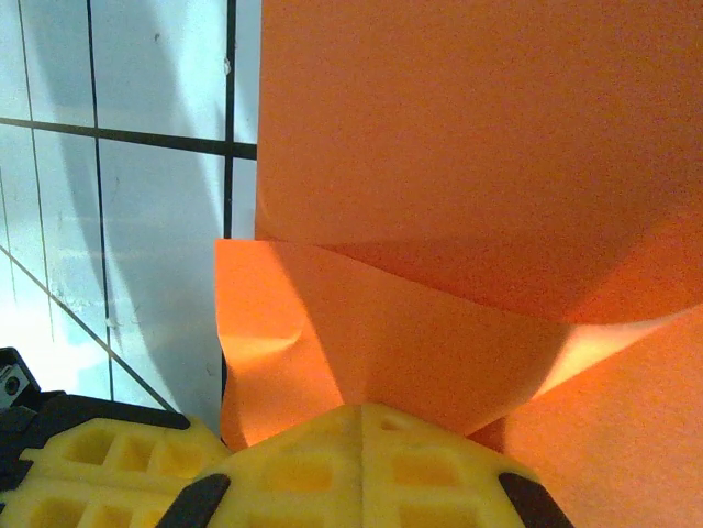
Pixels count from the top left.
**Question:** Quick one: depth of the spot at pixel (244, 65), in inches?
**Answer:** 4.2

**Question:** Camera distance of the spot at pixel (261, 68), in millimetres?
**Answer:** 102

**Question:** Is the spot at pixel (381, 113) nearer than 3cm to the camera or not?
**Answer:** nope

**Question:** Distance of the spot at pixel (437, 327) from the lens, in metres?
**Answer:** 0.078

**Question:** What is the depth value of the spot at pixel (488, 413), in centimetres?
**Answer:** 7.3

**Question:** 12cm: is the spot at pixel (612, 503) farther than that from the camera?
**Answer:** nope

